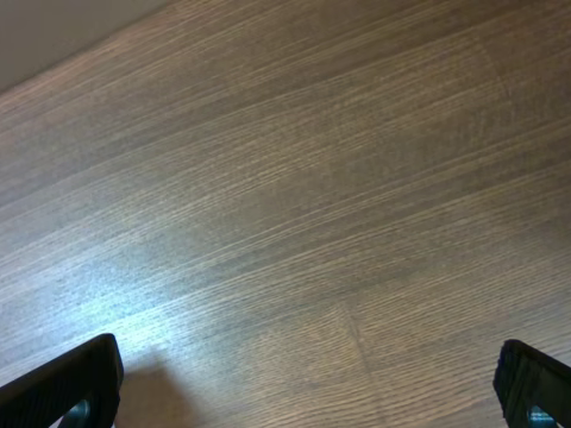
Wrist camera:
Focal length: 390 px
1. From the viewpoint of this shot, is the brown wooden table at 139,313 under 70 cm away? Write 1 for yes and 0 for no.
1
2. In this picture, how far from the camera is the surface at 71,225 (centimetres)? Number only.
34.6
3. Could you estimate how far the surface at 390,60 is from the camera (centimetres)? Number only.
29.3
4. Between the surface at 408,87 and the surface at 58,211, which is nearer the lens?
surface at 408,87
